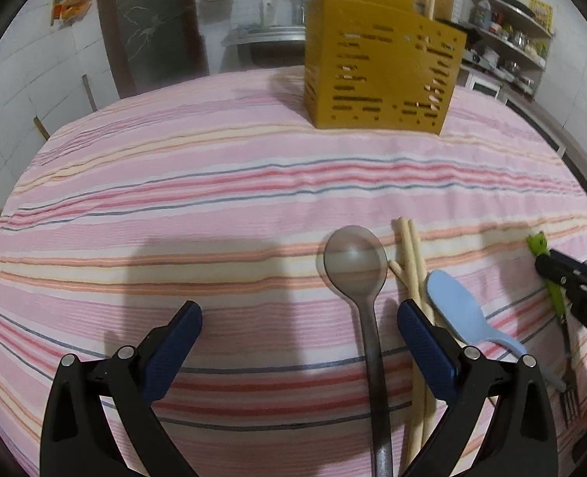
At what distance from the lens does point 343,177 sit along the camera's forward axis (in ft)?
0.55

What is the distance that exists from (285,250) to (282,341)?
0.05 meters

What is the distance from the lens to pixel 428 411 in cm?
7.7

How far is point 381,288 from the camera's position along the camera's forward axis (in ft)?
0.39

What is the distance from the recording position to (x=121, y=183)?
0.549ft

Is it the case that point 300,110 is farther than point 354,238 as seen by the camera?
Yes

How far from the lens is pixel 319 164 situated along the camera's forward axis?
174mm

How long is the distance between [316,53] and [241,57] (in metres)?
0.89

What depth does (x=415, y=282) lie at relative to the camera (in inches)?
4.52

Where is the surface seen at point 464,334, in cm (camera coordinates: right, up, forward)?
(9.1, -5.2, 9.7)

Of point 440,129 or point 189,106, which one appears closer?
point 440,129

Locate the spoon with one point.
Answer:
[357,268]

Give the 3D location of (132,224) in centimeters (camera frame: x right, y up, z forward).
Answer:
(-11.5, 0.9, 14.3)

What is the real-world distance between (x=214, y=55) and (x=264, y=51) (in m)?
0.56

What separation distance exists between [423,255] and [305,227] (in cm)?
7.3

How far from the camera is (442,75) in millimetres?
162

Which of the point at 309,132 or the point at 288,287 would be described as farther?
the point at 309,132

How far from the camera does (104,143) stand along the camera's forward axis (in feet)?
0.69
